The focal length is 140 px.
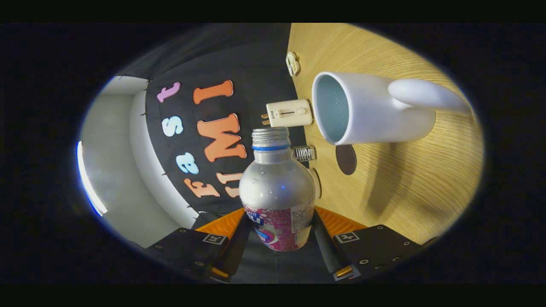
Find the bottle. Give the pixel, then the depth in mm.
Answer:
(276, 192), 95 mm

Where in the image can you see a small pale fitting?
(292, 63)

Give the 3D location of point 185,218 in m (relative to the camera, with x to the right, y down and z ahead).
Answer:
(-1.543, 1.163, 1.789)

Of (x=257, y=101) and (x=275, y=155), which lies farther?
(x=257, y=101)

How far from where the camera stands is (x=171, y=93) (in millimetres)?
715

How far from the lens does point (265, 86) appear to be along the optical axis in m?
0.749

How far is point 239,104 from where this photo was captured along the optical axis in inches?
32.06

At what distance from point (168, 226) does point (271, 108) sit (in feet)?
9.184

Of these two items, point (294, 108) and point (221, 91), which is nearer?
point (294, 108)

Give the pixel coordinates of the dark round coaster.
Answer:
(345, 159)

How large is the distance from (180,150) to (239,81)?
797 mm

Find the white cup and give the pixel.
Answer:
(367,108)

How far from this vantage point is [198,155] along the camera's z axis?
3.357ft

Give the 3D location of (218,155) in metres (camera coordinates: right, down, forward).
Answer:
(-0.453, -0.030, 1.032)

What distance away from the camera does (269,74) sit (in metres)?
0.706

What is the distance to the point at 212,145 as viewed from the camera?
0.980 m

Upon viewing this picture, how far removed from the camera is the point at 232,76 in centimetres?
70.7

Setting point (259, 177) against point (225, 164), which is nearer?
point (259, 177)

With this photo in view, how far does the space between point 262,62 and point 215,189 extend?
1.272m

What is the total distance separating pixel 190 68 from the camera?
0.631 m

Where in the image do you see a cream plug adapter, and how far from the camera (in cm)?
(290, 113), 51.4 cm

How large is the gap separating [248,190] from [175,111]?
1123mm

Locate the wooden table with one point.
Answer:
[396, 188]
